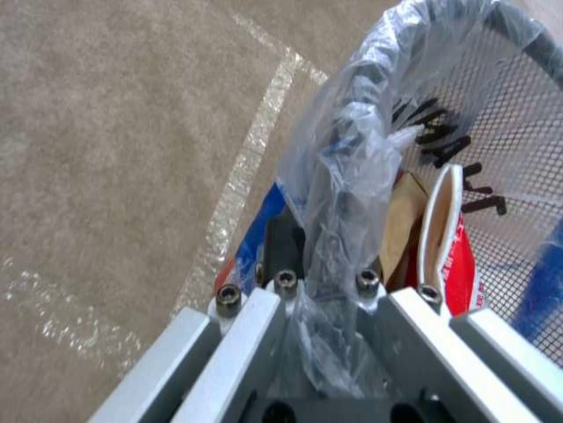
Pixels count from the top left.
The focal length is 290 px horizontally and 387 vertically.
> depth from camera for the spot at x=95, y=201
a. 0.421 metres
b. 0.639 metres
a.
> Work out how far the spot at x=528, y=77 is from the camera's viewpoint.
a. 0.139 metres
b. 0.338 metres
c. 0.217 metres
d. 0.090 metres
a.
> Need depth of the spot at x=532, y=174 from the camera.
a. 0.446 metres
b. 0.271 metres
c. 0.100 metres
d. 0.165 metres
d.
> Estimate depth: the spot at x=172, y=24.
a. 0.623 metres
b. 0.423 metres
a.
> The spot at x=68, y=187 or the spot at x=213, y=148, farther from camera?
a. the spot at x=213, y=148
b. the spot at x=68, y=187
a.
